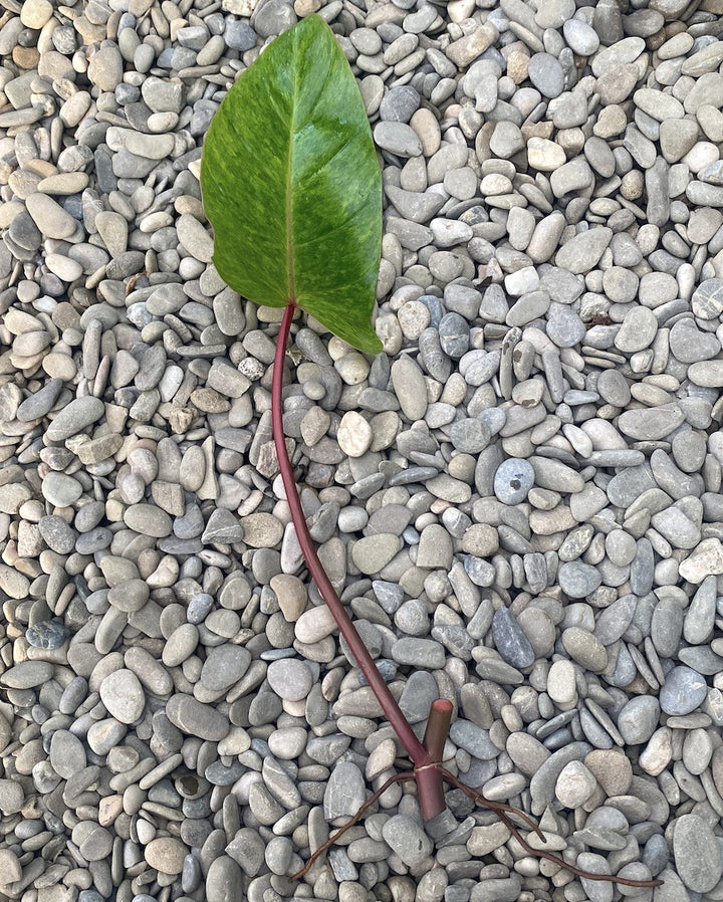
Seen from the camera, the plant cutting @ (327, 274) lies at a depth of 0.633 m.
In camera coordinates, the curved stem @ (319, 569) has a depth of 0.604 m.
Taking depth into account, the leaf midrib @ (290, 195) and the flat oval stone @ (197, 718) are 0.280 m apart.
From the lens, the flat oval stone @ (197, 718) is about 0.601 m away.
